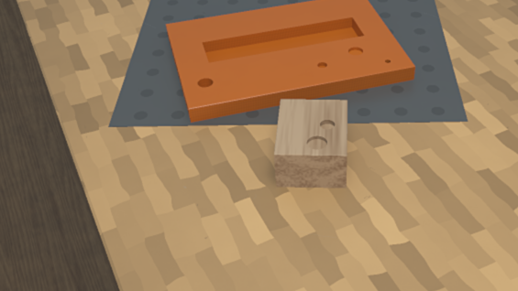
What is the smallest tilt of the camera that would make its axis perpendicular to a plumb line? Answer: about 41 degrees
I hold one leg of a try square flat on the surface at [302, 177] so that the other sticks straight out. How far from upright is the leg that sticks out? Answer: about 90 degrees
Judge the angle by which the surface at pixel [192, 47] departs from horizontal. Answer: about 0 degrees
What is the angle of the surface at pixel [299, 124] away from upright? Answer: about 90 degrees
